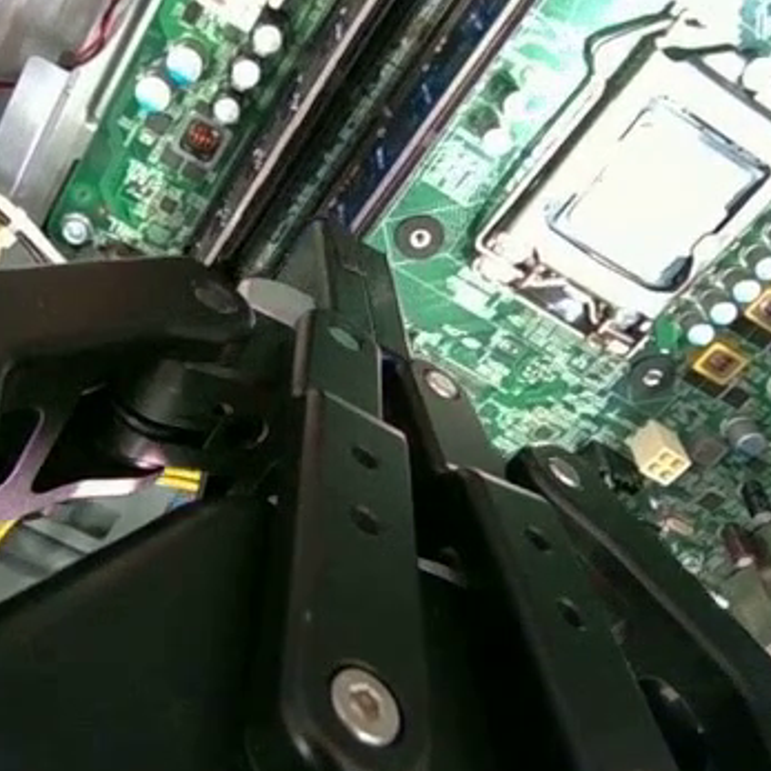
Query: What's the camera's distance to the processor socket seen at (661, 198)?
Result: About 201 mm
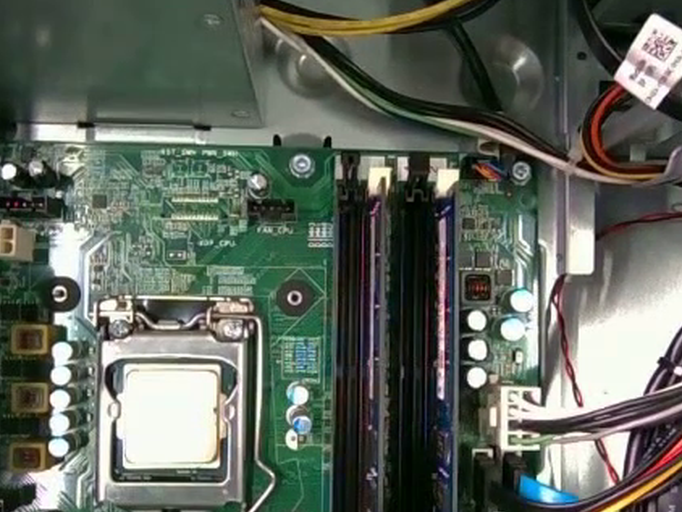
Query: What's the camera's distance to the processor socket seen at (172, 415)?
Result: About 199 mm
